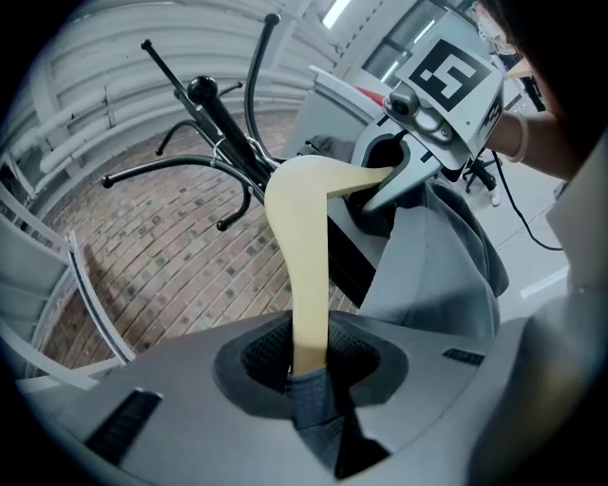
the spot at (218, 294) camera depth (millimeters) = 475
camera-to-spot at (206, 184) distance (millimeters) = 633
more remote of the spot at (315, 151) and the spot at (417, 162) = spot at (315, 151)
